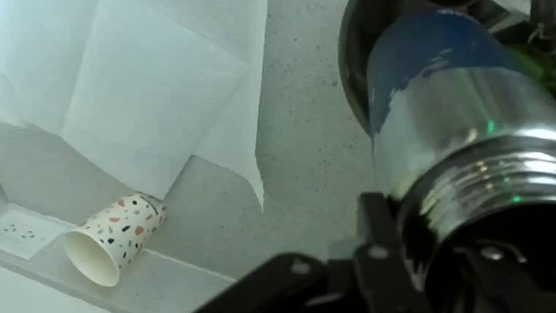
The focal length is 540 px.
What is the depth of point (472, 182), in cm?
14.3
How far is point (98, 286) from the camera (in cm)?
74.4
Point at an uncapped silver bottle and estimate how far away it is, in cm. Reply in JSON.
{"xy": [484, 108], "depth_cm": 16.2}
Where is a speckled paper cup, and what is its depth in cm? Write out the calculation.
Location: (118, 234)
Edges: (81, 272), (139, 192)
Size in the image = √((139 − 81)² + (272 − 192)²) = 99 px
True size ≈ 12.5 cm
Distance = focal length × true size / size in the image = 540 × 12.5 / 99 = 68.2 cm
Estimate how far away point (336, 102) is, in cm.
51.0
